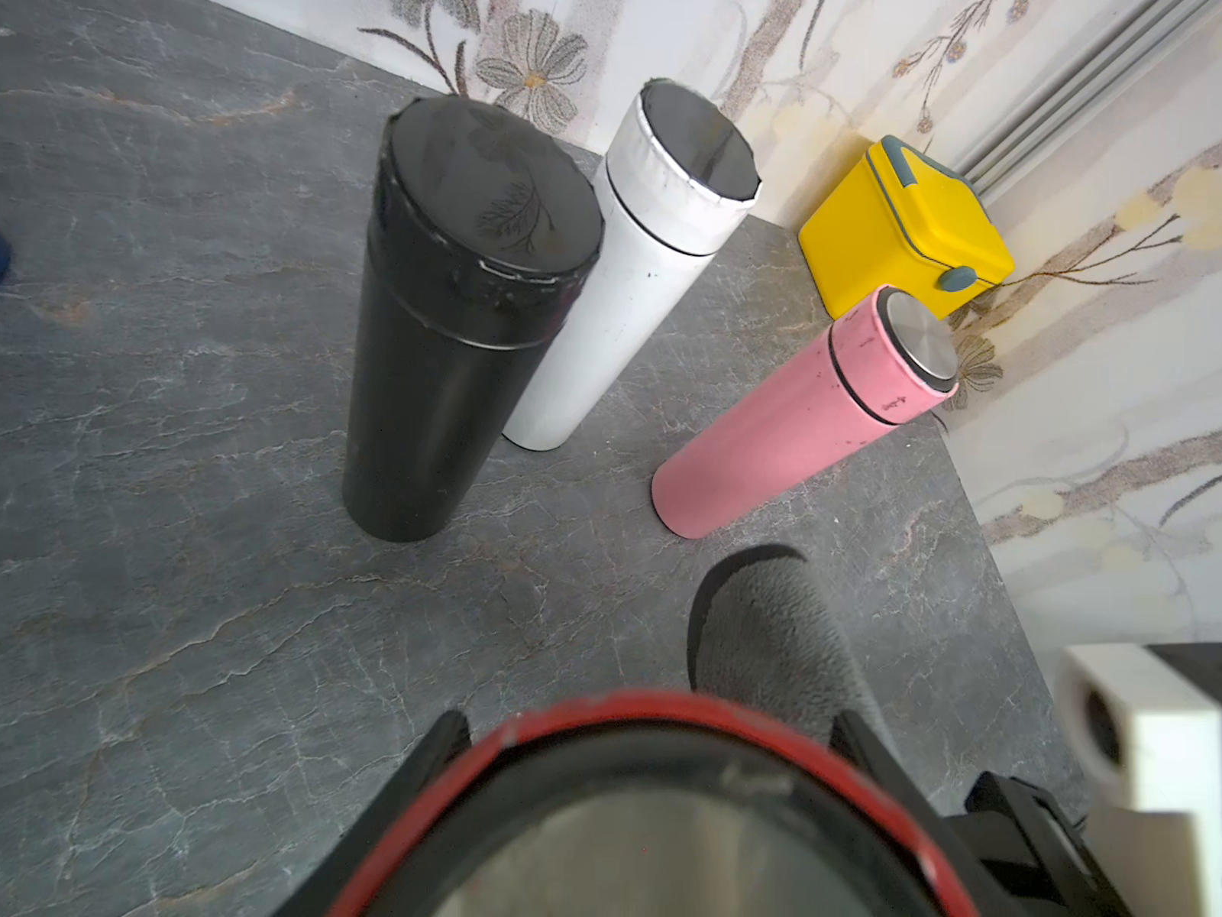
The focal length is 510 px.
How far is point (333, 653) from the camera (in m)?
0.26
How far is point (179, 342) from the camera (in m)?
0.28
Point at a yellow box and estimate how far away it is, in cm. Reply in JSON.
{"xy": [901, 227], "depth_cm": 58.0}
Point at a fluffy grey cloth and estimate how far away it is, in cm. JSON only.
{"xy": [769, 654], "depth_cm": 17.2}
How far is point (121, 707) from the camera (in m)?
0.21
